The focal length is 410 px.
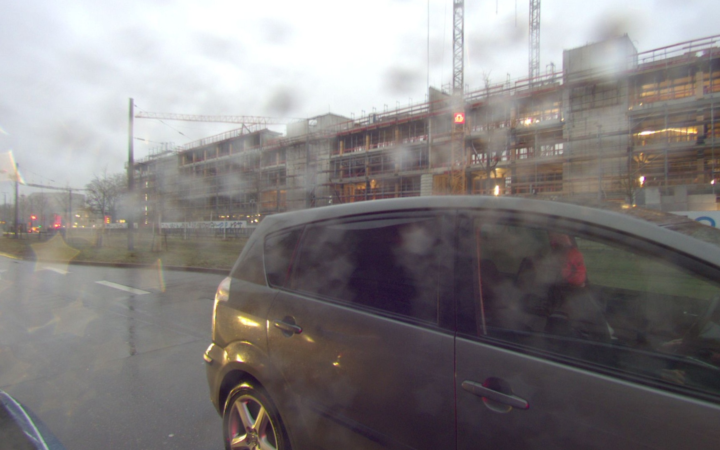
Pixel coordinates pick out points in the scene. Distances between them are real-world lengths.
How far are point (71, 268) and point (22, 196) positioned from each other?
47.5 m

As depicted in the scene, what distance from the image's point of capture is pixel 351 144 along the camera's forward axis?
69083 millimetres

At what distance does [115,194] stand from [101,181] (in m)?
1.42

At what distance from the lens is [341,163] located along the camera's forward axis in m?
63.8

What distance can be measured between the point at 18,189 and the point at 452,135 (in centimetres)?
5578

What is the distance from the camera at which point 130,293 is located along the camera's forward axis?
30.1 feet

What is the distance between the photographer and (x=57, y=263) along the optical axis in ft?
53.3

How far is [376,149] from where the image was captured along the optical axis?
59.2 metres

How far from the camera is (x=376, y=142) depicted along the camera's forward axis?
215ft

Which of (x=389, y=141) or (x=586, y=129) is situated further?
(x=389, y=141)

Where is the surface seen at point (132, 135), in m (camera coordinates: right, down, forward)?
(-14.98, -5.72, 27.25)

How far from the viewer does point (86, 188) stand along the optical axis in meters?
29.6

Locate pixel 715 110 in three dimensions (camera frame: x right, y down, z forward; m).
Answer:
(30.99, -9.74, 35.86)

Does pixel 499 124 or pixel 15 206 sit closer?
pixel 499 124

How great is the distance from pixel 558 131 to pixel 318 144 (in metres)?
36.3

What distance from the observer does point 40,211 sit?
1719 inches

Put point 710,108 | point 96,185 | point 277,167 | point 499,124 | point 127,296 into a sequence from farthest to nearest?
point 277,167, point 710,108, point 96,185, point 499,124, point 127,296

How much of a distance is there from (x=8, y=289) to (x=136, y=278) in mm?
2724

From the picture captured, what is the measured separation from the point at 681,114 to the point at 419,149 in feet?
89.3

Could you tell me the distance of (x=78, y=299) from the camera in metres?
8.51

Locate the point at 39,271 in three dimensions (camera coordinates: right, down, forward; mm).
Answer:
(-10708, 1500, 13891)

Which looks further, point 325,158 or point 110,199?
point 325,158

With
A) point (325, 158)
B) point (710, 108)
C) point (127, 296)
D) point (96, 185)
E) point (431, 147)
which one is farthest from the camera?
point (325, 158)
